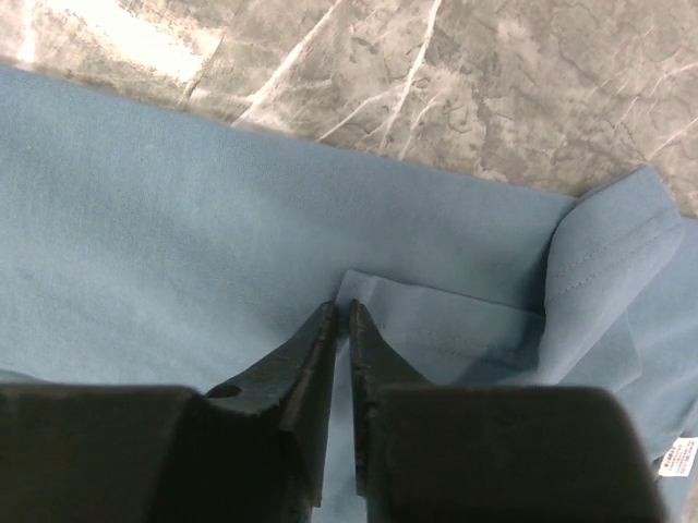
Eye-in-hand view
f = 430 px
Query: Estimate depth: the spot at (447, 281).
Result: 15.9 centimeters.
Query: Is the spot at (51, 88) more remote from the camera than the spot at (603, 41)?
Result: No.
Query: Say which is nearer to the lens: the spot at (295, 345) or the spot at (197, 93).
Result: The spot at (295, 345).
